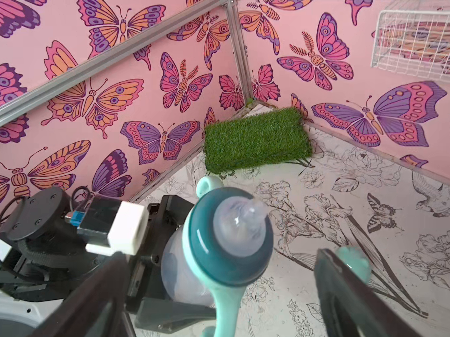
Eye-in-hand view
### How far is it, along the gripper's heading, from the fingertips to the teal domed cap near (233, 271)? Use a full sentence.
Depth-wise, along the approach, the teal domed cap near (233, 271) lies in front of the fingers by 31 mm.

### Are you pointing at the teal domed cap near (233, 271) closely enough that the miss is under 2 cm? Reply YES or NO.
NO.

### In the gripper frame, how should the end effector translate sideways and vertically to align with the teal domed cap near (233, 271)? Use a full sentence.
The alignment correction needed for the teal domed cap near (233, 271) in the tool frame is 8 mm to the right and 49 mm down.

